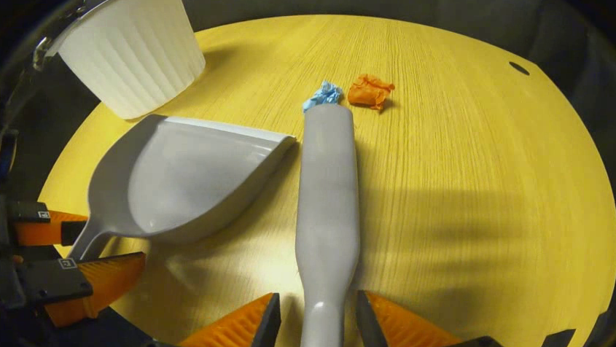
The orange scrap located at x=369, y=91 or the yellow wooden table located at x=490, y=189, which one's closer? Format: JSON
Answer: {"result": "yellow wooden table"}
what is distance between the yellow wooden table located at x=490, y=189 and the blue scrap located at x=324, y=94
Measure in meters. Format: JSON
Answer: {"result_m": 0.17}
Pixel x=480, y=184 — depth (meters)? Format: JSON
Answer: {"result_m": 0.15}
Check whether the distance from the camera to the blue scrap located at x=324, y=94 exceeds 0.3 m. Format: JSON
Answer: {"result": false}
